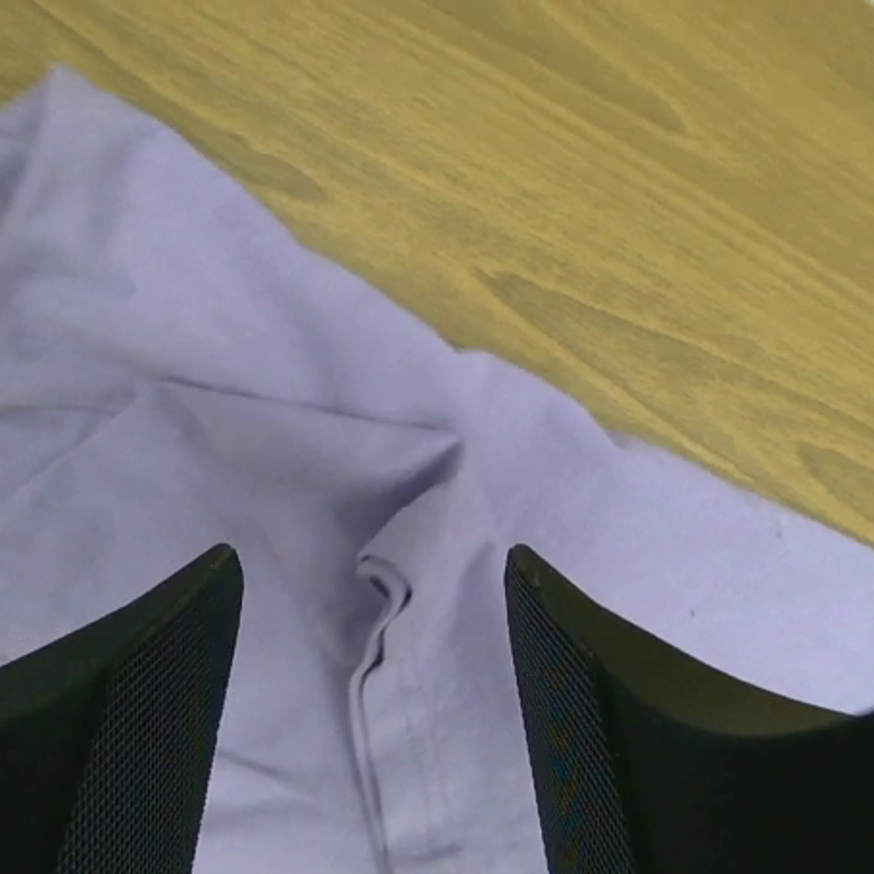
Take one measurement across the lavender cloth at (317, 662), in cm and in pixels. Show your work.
Real size ≈ 17.6 cm
Opposite edges: (194, 872), (495, 360)
Size in pixels = √((495 − 194)² + (872 − 360)²) = 594 px
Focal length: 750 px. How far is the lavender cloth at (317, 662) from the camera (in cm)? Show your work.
Distance = focal length × real size / size in pixels = 750 × 17.6 / 594 = 22.2 cm
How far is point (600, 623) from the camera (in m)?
0.10
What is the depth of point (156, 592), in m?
0.12
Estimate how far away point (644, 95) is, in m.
0.23
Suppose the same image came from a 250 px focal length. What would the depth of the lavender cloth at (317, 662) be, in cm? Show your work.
Distance = focal length × real size / size in pixels = 250 × 17.6 / 594 = 7.4 cm
